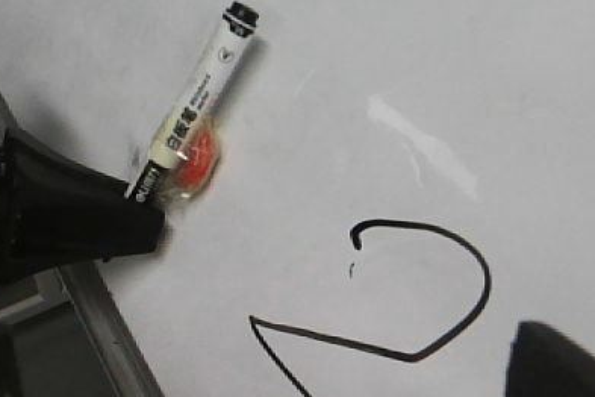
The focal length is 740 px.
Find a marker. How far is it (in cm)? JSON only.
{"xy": [218, 61], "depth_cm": 32.3}
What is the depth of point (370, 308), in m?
0.274
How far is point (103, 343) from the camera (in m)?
0.360
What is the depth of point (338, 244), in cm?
28.9
